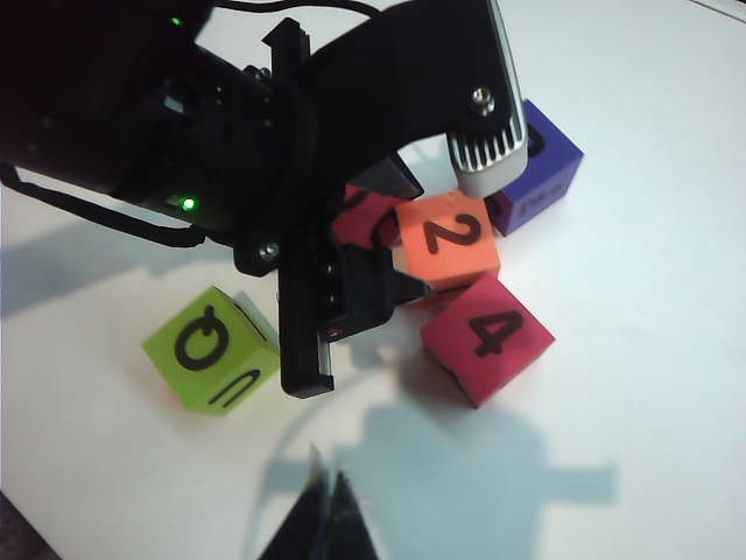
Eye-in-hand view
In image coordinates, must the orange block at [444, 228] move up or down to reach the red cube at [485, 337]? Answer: down
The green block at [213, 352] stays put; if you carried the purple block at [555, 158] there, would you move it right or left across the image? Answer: left
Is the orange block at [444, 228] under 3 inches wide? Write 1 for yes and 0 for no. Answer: 1
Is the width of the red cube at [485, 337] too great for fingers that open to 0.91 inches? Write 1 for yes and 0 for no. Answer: 1
